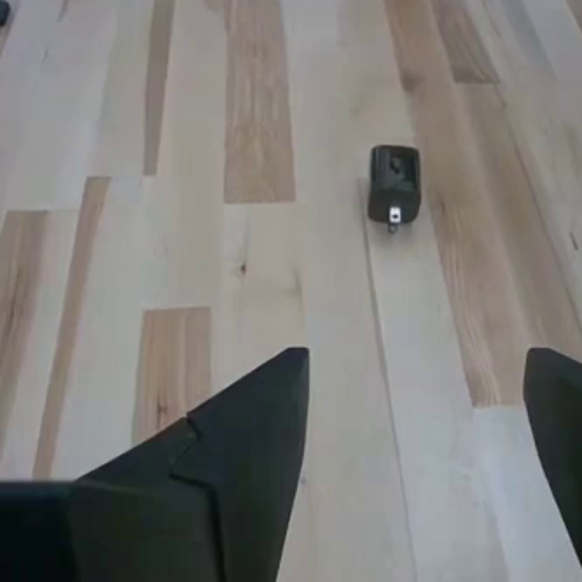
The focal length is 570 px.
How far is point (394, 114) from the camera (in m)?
0.426
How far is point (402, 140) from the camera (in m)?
0.413
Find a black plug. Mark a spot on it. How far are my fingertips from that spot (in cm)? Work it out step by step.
Where the fingertips would meet: at (420, 369), depth ~ 10.9 cm
Black plug: at (395, 184), depth ~ 34.6 cm
Ahead = object depth - fingertip depth = 34.6 - 10.9 = 23.7 cm
Right of the fingertips ~ 0.8 cm
Down from the fingertips ~ -7.3 cm
Straight-line distance = sqrt(ahead**2 + right**2 + down**2) = sqrt(23.7**2 + 0.8**2 + (-7.3)**2) = 24.8 cm
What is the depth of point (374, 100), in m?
0.432
